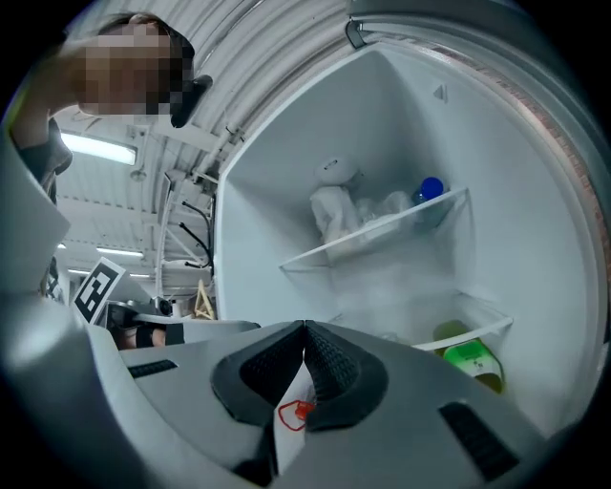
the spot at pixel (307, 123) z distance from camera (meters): 0.23
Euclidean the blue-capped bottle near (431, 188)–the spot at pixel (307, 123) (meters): 0.26
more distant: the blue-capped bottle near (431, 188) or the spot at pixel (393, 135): spot at pixel (393, 135)
